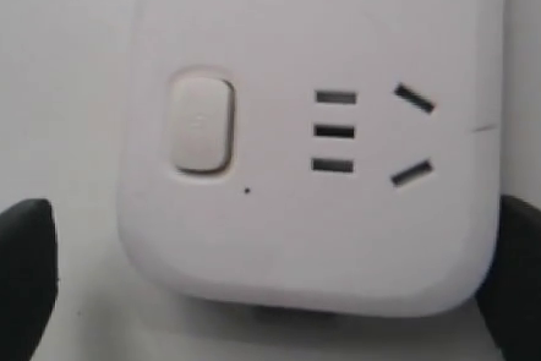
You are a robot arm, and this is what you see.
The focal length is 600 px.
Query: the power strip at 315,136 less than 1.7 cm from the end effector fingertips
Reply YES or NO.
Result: NO
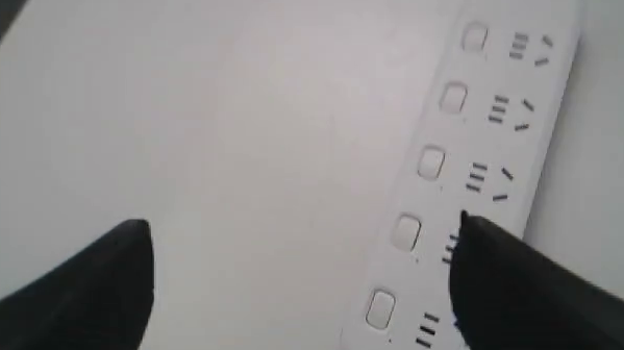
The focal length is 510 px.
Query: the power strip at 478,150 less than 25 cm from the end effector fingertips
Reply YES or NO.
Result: YES
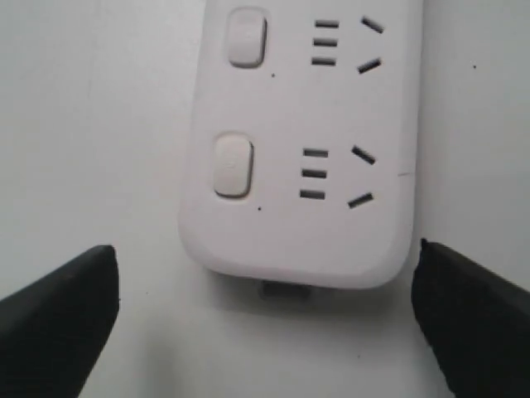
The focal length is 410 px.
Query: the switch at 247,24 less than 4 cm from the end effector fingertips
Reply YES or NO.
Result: NO
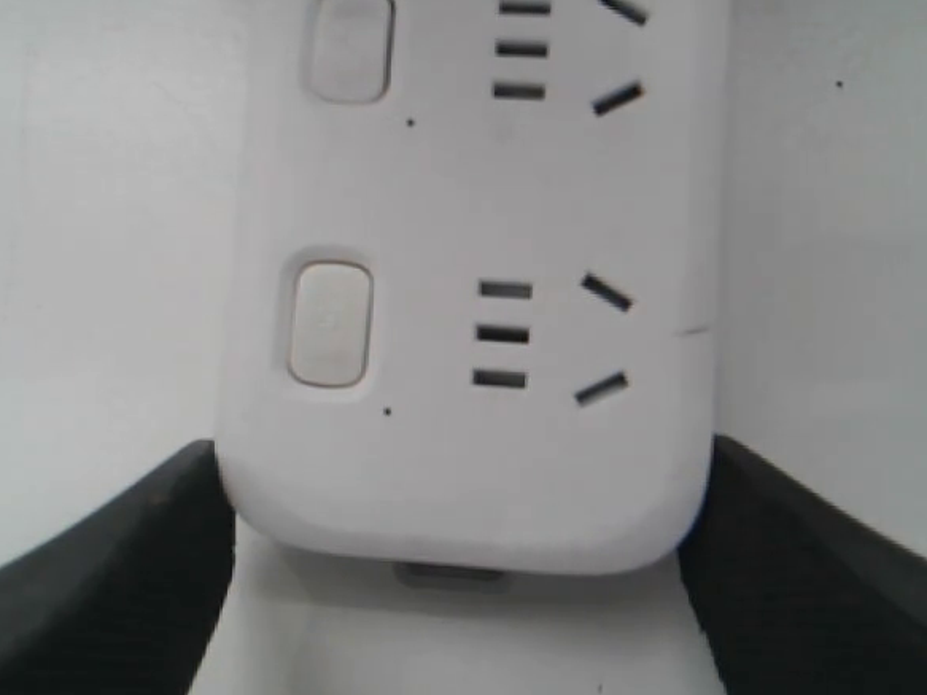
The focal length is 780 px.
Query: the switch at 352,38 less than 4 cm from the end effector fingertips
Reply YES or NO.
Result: NO
